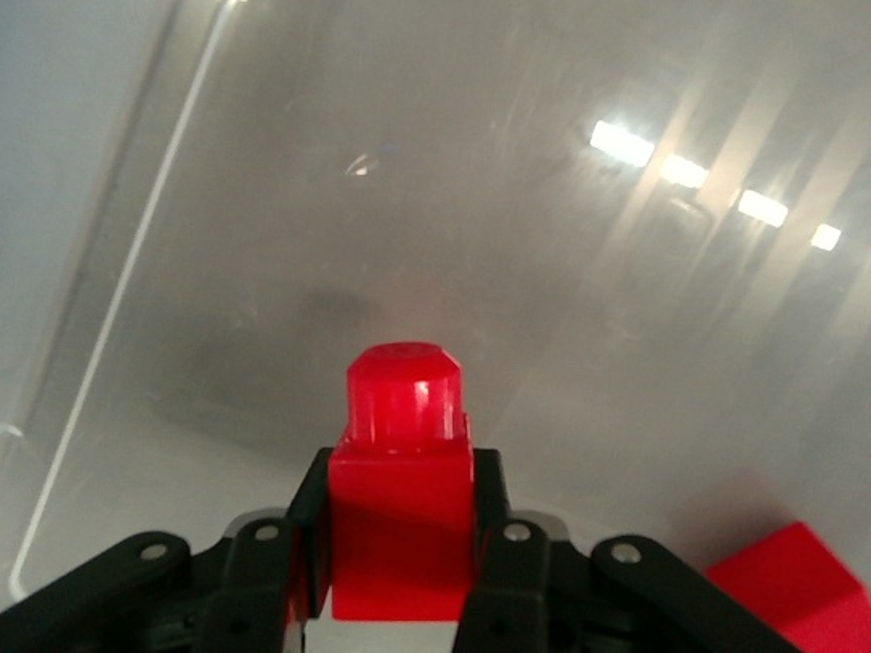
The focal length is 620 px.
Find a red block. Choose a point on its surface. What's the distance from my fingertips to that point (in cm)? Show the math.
Where the fingertips would meet: pixel (407, 509), depth ≈ 16.4 cm
Red block: pixel (401, 480), depth ≈ 13.2 cm
Ahead = object depth - fingertip depth = 13.2 - 16.4 = -3.2 cm
Right of the fingertips ≈ 0.1 cm
Down from the fingertips ≈ -1.9 cm
Straight-line distance = sqrt(ahead^2 + right^2 + down^2) = sqrt((-3.2)^2 + 0.1^2 + (-1.9)^2) = 3.7 cm
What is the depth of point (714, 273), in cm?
18.8
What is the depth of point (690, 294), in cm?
18.9
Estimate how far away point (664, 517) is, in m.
0.207
